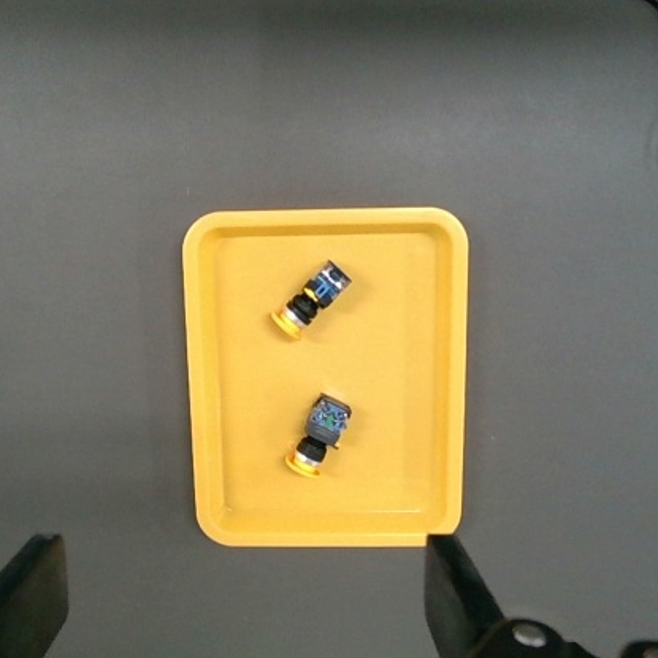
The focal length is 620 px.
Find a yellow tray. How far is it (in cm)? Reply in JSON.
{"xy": [387, 349], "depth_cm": 61.0}
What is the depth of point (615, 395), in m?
0.607
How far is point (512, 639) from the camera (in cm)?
10.4
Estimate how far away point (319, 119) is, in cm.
58.1
